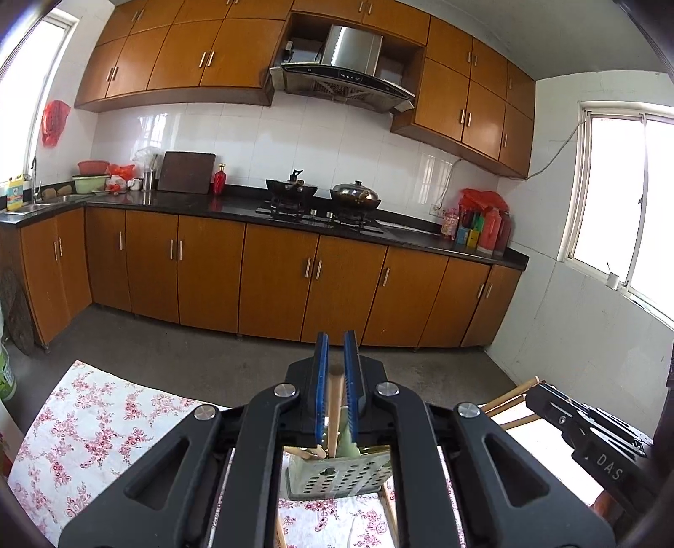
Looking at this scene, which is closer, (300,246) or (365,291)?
(300,246)

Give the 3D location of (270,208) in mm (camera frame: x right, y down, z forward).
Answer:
(-386, -385, 1453)

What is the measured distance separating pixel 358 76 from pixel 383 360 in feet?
5.542

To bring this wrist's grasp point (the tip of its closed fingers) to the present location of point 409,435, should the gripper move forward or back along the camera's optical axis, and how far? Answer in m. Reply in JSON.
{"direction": "back", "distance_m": 0.077}

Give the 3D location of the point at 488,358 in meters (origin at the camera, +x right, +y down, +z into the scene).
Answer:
(1.233, 0.688, 1.769)

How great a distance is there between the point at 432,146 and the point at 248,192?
4.631 feet

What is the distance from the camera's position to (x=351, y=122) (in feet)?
5.277

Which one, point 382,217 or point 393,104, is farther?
point 382,217

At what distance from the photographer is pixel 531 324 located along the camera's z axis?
1450 mm

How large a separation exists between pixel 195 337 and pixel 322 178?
1331mm

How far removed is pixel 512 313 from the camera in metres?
1.650

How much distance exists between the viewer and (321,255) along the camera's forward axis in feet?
4.367

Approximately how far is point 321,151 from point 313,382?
5.914ft

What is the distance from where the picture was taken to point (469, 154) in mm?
1599

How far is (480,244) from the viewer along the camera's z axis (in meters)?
1.745

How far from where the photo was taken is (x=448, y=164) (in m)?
1.812

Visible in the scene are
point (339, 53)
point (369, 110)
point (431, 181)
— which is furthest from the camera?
point (431, 181)

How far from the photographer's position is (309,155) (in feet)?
5.403

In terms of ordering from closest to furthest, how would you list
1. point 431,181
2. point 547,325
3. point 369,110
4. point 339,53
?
point 339,53 < point 547,325 < point 369,110 < point 431,181

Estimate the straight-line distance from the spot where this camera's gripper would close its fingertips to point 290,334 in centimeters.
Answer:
141.2

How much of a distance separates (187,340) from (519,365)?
2.245m

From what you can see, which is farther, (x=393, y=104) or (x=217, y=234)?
(x=393, y=104)

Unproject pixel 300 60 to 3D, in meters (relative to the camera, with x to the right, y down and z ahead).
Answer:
(-0.251, -1.495, 1.356)

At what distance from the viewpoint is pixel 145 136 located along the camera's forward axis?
1.368 m

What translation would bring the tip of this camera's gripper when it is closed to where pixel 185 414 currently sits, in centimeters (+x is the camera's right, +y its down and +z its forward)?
(-23.1, 18.0, 17.5)

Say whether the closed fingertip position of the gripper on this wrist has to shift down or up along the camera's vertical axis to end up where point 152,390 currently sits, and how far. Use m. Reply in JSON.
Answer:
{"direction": "down", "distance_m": 0.159}

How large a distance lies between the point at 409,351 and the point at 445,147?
1510mm
